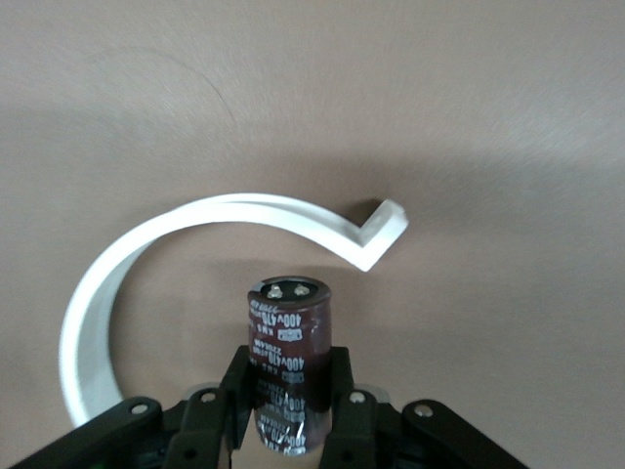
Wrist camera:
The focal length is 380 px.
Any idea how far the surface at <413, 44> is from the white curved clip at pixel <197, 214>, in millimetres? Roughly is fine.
~109 mm
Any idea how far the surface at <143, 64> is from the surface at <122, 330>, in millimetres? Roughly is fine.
~122 mm
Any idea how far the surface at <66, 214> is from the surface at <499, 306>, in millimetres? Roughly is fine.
~204 mm
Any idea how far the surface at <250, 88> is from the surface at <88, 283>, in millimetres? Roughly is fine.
~104 mm
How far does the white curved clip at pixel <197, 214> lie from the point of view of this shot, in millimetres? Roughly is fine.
~144 mm
